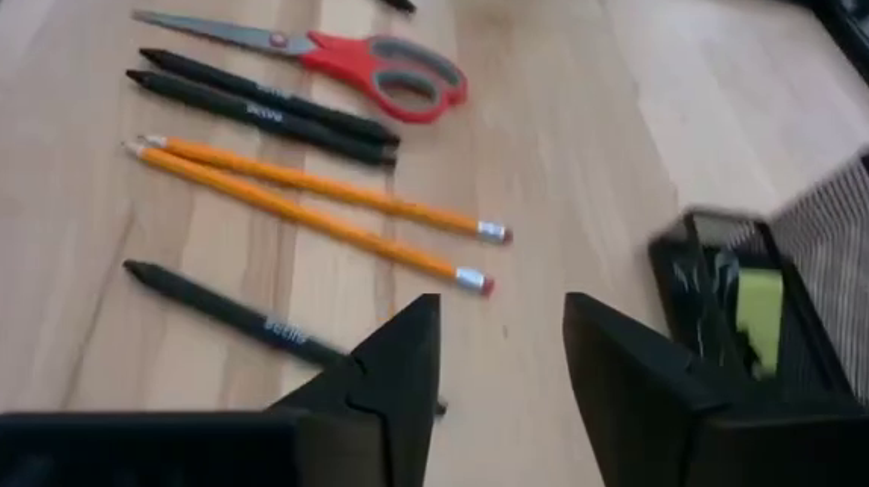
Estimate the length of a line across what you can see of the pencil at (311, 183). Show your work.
Actual span ≈ 19.0 cm
Edge pixels: (142, 138), (511, 237)
Span in the image = √((511 - 142)² + (237 - 138)²) = 382 px
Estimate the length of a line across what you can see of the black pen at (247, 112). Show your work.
Actual span ≈ 14.3 cm
Edge pixels: (125, 73), (395, 160)
Span in the image = √((395 - 125)² + (160 - 73)²) = 284 px
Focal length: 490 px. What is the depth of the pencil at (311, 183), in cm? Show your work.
Depth = focal length · actual span / span in the image = 490 · 19.0 / 382 = 24.4 cm
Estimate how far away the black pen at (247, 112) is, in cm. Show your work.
Depth = focal length · actual span / span in the image = 490 · 14.3 / 284 = 24.7 cm
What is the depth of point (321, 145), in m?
0.261
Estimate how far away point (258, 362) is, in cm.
19.8
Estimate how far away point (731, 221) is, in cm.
27.2
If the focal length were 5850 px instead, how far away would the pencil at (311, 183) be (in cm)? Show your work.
Depth = focal length · actual span / span in the image = 5850 · 19.0 / 382 = 291.0 cm
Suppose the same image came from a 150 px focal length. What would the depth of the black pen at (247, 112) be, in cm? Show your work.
Depth = focal length · actual span / span in the image = 150 · 14.3 / 284 = 7.6 cm
